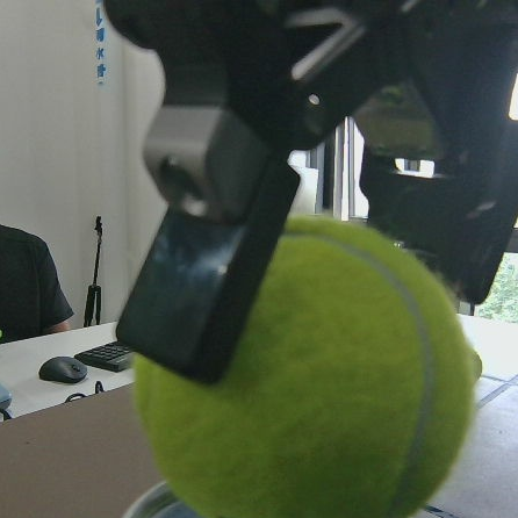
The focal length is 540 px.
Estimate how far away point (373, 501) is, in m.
0.116
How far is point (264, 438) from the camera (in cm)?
10.8
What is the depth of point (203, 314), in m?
0.097
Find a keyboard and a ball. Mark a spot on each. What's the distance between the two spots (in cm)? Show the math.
Keyboard: pixel (113, 357), depth ~ 121.4 cm
Ball: pixel (326, 434), depth ~ 10.8 cm
Offset across the image ~ 33.5 cm
Depth offset = 121.4 - 10.8 = 110.6 cm
Total distance = sqrt(offset across the image**2 + depth offset**2) = sqrt(33.5**2 + 110.6**2) = 115.6 cm
